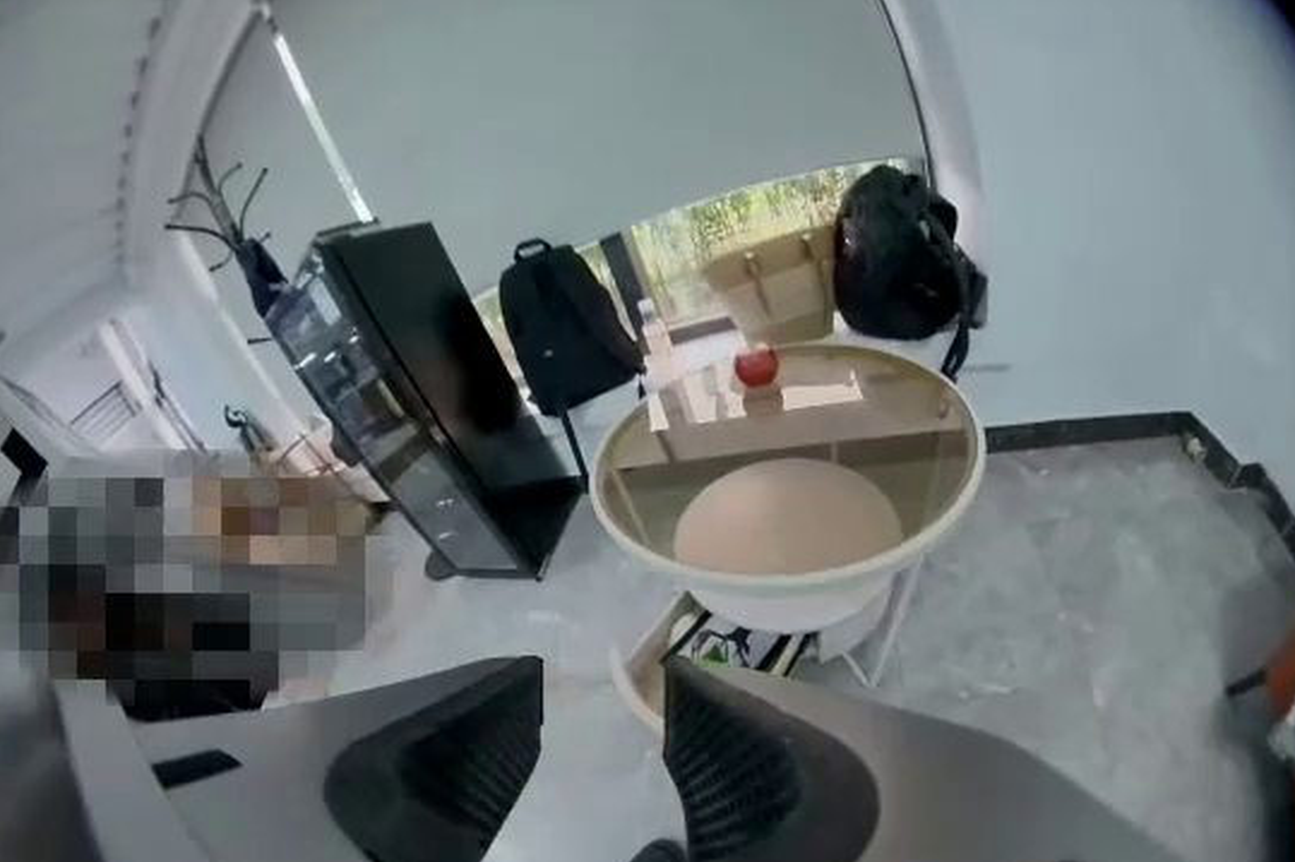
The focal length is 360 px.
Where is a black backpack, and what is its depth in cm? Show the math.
Pixel: (575, 349)
Edges: (513, 340), (609, 295)
Size in the image = sqrt((609 - 513)**2 + (340 - 295)**2) = 106 px
Physical size ~ 32.2 cm
Distance from the camera = focal length * physical size / size in the image = 360 * 32.2 / 106 = 109.4 cm
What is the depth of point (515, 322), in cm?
104.6
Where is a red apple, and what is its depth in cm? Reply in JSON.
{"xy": [755, 366], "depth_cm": 60.8}
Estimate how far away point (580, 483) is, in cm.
143.8
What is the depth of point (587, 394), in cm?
109.2
